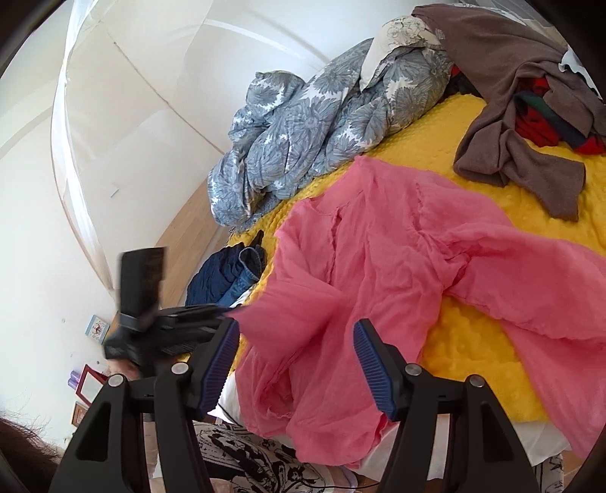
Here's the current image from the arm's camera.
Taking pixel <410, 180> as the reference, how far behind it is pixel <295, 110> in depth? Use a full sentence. How much farther pixel <295, 110> is than pixel <410, 180> from the camera: 22.4 centimeters.
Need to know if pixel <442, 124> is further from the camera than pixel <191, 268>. no
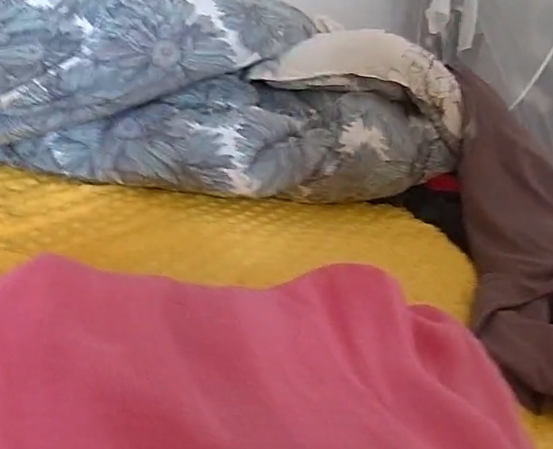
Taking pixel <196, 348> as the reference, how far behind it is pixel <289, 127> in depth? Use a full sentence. How much farther pixel <289, 127> is than pixel <196, 348> from the camera: 35.8 centimeters.
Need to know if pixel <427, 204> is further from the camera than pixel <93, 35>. yes
